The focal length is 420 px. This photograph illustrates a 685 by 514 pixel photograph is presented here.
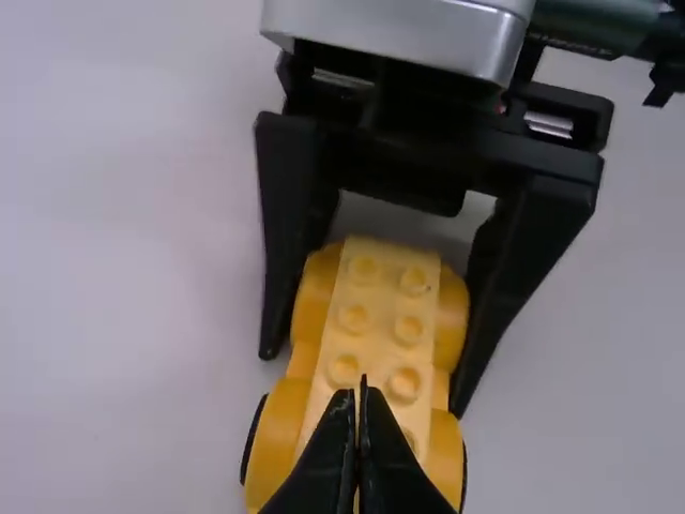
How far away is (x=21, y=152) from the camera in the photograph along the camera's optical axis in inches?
7.70

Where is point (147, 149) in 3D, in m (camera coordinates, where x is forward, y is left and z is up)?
(0.204, 0.101, 0.055)

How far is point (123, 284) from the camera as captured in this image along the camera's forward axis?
0.163 metres

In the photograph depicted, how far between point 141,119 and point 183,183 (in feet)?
0.173

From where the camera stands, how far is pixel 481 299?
0.130 meters

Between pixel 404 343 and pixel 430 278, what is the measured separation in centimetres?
2.4

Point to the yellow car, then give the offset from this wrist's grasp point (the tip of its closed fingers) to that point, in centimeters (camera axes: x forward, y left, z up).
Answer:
[375,322], offset (3.0, -0.6, 1.6)

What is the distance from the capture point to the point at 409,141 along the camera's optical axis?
119 millimetres

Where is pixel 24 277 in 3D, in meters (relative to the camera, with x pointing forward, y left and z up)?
(0.161, 0.127, -0.007)

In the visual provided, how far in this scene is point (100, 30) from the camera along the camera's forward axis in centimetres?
25.6

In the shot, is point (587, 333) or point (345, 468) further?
point (587, 333)

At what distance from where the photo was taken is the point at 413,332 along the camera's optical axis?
0.124m

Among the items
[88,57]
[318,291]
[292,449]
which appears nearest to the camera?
[292,449]

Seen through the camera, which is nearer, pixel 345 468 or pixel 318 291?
pixel 345 468

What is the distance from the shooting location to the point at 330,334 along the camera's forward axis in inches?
4.78

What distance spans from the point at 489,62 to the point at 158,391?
5.49 inches

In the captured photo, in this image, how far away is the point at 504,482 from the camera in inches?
5.41

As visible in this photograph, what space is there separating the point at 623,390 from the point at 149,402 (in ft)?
0.572
